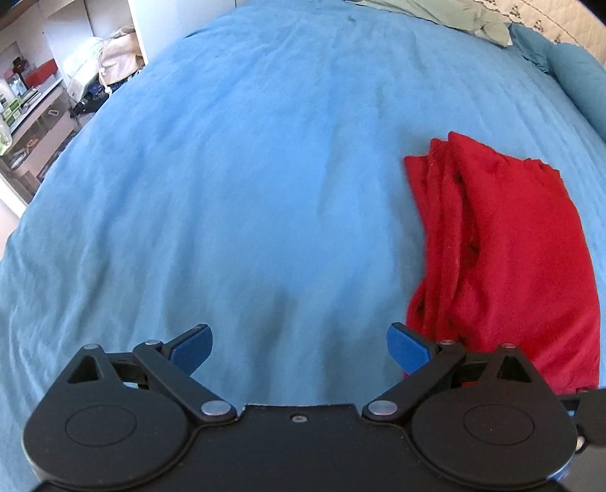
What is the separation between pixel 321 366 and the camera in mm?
170

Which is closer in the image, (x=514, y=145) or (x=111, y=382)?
(x=111, y=382)

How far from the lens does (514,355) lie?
77 millimetres

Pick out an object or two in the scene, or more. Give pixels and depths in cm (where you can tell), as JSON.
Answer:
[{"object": "pale green cloth", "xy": [447, 14]}, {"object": "blue pillow", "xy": [575, 75]}, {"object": "blue bedsheet", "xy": [246, 170], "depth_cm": 23.8}, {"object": "red garment", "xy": [504, 242]}]

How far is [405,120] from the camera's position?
28.9 centimetres

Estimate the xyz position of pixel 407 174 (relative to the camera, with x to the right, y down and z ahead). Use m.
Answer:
(0.101, -0.086, 0.246)

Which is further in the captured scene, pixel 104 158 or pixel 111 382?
pixel 104 158

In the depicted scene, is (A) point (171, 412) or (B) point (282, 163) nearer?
(A) point (171, 412)

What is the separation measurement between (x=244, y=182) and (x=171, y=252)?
8.6cm

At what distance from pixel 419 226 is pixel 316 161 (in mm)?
110

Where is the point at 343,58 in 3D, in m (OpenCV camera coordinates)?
(0.068, -0.336, 0.364)

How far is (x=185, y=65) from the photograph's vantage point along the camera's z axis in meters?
0.326

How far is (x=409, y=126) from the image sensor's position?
28.4 cm

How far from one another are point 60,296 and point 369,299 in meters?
0.256

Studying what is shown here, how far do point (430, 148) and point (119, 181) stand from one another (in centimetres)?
31.4

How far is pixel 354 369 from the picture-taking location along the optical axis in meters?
0.170

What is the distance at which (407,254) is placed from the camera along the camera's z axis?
209mm

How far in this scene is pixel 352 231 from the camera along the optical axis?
0.216 meters
